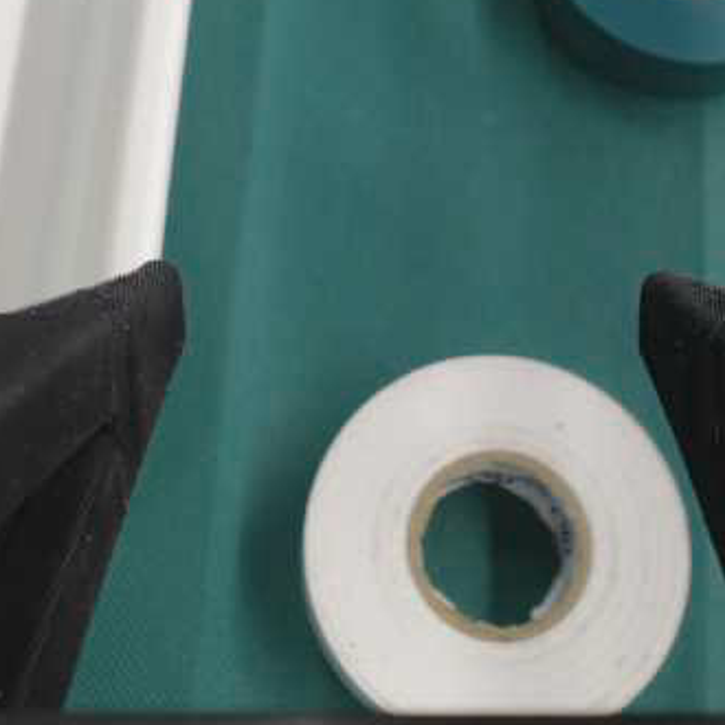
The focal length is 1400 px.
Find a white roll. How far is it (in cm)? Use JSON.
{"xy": [515, 425], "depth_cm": 28.0}
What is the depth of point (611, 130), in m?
0.33
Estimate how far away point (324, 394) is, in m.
0.29
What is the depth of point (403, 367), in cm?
29.9
